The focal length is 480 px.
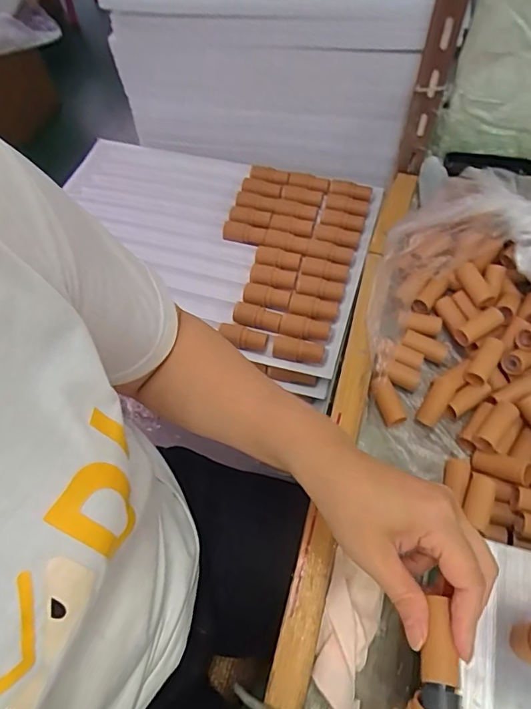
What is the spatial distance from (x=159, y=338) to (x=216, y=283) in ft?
0.79

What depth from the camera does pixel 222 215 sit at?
25.83 inches

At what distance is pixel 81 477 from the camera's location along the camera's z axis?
245 mm

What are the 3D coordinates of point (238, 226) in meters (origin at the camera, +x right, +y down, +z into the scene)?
(-0.035, -0.166, 0.631)

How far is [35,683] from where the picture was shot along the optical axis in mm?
232

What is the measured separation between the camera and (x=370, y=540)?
11.61 inches

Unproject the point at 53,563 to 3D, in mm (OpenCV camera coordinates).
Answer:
(-103, 102, 237)

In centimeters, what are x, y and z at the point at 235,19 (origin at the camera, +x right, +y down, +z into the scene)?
(-3.8, -41.6, 60.2)

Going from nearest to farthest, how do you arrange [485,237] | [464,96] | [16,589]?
[16,589] → [485,237] → [464,96]

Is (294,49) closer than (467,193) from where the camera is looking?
No

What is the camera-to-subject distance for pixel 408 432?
1.524ft

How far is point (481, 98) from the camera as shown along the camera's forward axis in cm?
57.2

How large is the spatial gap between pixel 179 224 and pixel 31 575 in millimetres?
516

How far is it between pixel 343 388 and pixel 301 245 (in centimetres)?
22.7

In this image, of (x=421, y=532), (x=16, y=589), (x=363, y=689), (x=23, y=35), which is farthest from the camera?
(x=23, y=35)

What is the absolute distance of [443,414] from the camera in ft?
1.53

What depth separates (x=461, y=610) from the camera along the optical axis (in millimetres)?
272

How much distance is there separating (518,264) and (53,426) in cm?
46.9

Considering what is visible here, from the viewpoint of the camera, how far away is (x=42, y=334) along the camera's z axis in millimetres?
237

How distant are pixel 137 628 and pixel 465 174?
0.56 meters

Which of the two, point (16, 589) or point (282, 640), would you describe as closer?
point (16, 589)

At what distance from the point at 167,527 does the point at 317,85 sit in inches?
22.53

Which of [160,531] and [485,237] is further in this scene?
[485,237]
